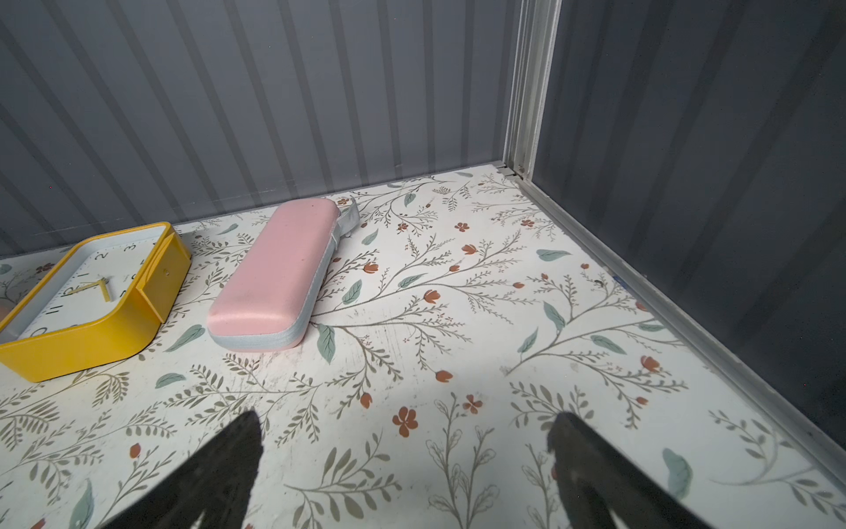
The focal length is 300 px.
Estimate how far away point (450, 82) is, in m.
0.416
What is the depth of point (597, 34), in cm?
31.8
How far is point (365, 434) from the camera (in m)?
0.194
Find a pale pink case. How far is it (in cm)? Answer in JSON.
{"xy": [260, 313], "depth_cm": 22.3}
